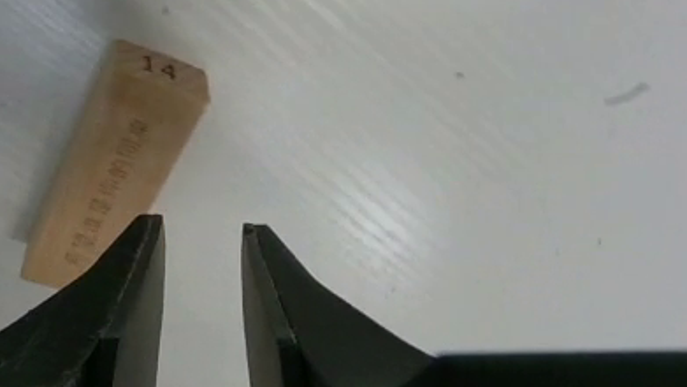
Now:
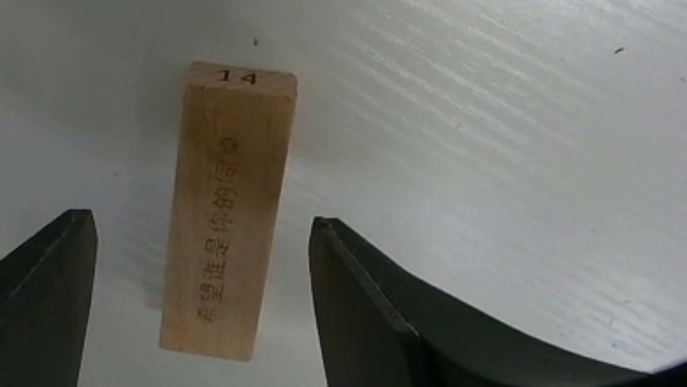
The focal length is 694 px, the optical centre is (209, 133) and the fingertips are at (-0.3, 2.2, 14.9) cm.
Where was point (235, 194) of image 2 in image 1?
[131, 168]
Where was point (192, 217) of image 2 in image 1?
[84, 177]
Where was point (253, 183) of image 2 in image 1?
[149, 164]
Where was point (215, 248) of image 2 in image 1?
[98, 208]
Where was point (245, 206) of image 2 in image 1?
[136, 180]
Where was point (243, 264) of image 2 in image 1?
[120, 223]
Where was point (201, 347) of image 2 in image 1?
[62, 283]
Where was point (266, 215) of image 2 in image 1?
[151, 191]
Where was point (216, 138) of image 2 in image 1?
[128, 118]
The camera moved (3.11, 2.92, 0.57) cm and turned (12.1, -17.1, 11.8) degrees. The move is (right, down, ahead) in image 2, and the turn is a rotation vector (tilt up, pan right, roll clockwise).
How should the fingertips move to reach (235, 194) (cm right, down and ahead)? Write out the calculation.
Match in image 1: (131, 168)
Lens distortion: small
Without the rotation = (131, 168) rotated by (-12.1, 17.1, -11.8) degrees = (365, 314)
Disparity in x = 365 − 235 = 130 px
Pixels from centre = 365 − 209 = 156 px
Depth = (focal length × move right − pixels from centre × move ahead) ÷ disparity = (694 × 3.11 − 156 × 0.57) ÷ 130 = (2158.34 − 88.92) ÷ 130 = 2069.42 ÷ 130 = 15.9 cm
Right of the camera = (x − centre x) × depth ÷ focal length = (235 − 209) × 15.9 ÷ 694 = 0.6 cm
Down from the camera = (y − centre y) × depth ÷ focal length = (194 − 133) × 15.9 ÷ 694 = 1.4 cm
Offset = (right, down, depth) − fingertips = (0.6, 1.4, 15.9) − (-0.3, 2.2, 14.9) = (0.9, -0.8, 1.0) cm
Would the fingertips close on that exact spot? maybe
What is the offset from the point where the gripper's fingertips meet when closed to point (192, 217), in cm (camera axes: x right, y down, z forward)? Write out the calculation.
Match in image 1: (84, 177)
Lens distortion: small
Without the rotation = (84, 177) rotated by (-12.1, 17.1, -11.8) degrees = (319, 332)
Disparity in x = 319 − 192 = 127 px
Pixels from centre = 319 − 209 = 110 px
Depth = (focal length × move right − pixels from centre × move ahead) ÷ disparity = (694 × 3.11 − 110 × 0.57) ÷ 127 = (2158.34 − 62.7) ÷ 127 = 2095.64 ÷ 127 = 16.5 cm
Right of the camera = (x − centre x) × depth ÷ focal length = (192 − 209) × 16.5 ÷ 694 = -0.4 cm
Down from the camera = (y − centre y) × depth ÷ focal length = (217 − 133) × 16.5 ÷ 694 = 2.0 cm
Offset = (right, down, depth) − fingertips = (-0.4, 2.0, 16.5) − (-0.3, 2.2, 14.9) = (-0.1, -0.2, 1.6) cm
Would the fingertips close on that exact spot? maybe
